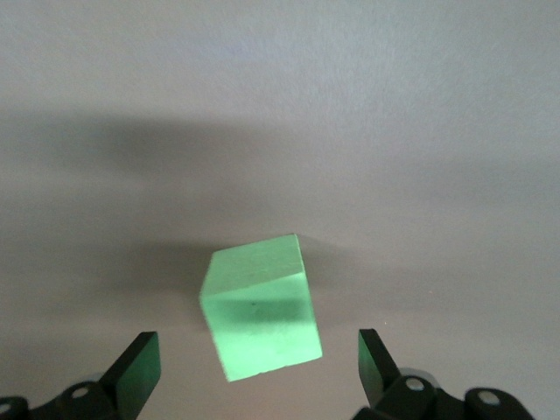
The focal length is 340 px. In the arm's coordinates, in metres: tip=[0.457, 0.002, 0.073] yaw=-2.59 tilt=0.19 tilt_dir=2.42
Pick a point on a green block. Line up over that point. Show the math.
Green block: at (255, 297)
Spot straight below the gripper: (259, 301)
Error right in the image ≈ -0.002 m
Error up in the image ≈ 0.001 m
Image right, in the arm's axes = (cos(yaw), sin(yaw)) = (cos(-2.59), sin(-2.59)) = (-0.852, -0.524)
Image up, in the arm's axes = (-sin(yaw), cos(yaw)) = (0.524, -0.852)
Move = error right · image right + error up · image up = -0.002 · (-0.852, -0.524) + 0.001 · (0.524, -0.852) = (0.002, 0.000) m
Target = tip + move = (0.457, 0.002) + (0.002, 0.000) = (0.459, 0.002) m
Length of the move = √(0.002² + 0.000²) = 0.002 m
Already lined up (within 0.02 m)? 0.002 < 0.02, so yes
